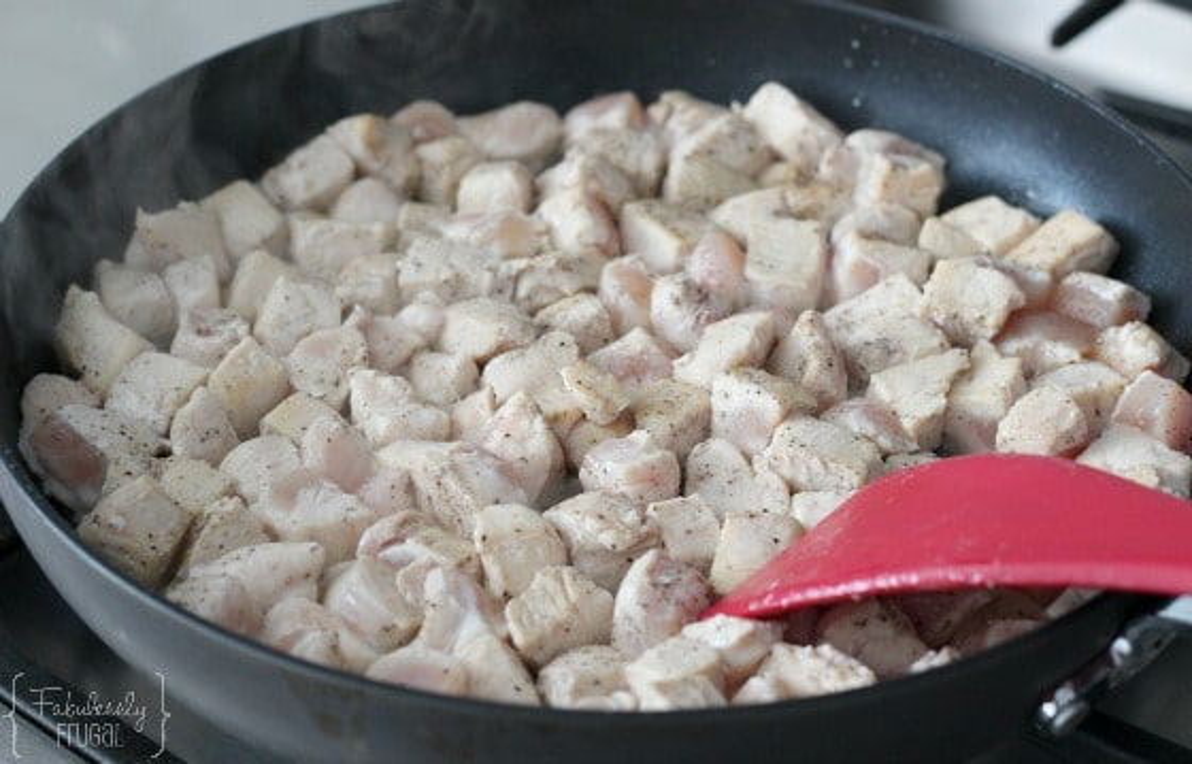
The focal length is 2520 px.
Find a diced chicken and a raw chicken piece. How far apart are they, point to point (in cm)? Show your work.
Diced chicken: pixel (820, 456), depth: about 56.2 cm
Raw chicken piece: pixel (803, 675), depth: about 50.2 cm
Gap across the image: about 4.3 cm
Depth gap = 56.2 - 50.2 = 6.0 cm
Distance = sqrt(gap across the image^2 + depth gap^2) = sqrt(4.3^2 + 6.0^2) = 7.4 cm
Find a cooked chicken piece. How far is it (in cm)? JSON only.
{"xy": [84, 450], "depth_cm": 56.5}
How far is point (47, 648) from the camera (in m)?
0.563
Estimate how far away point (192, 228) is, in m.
0.639
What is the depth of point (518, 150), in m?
0.685
